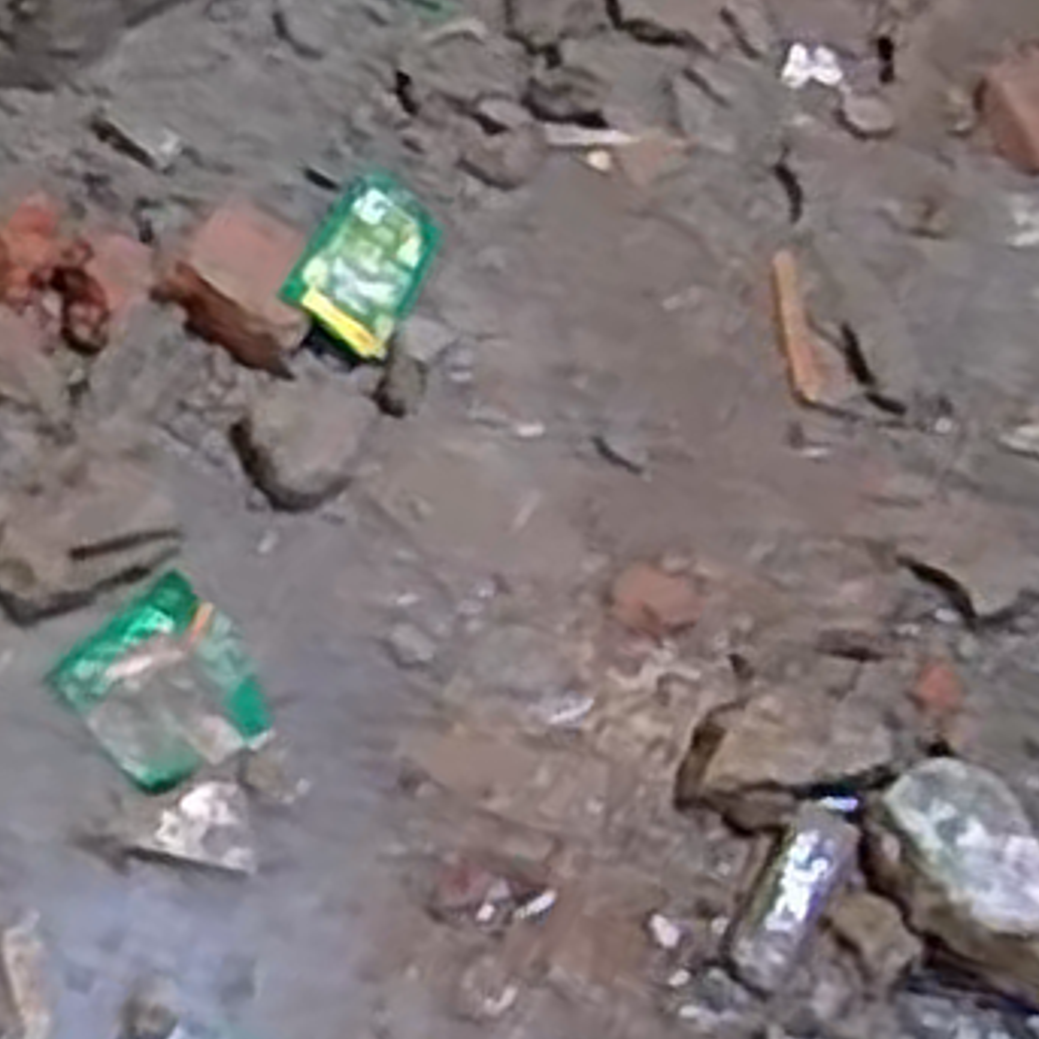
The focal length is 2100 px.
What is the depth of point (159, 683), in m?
1.221
